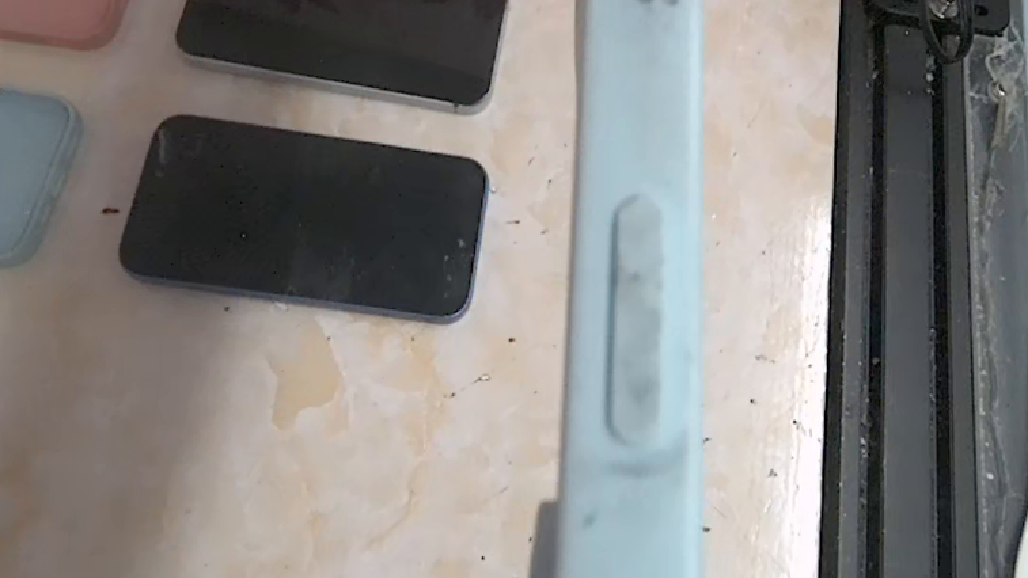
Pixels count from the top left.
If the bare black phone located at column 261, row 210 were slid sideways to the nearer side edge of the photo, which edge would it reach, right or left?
left
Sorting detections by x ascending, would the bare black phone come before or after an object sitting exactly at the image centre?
before
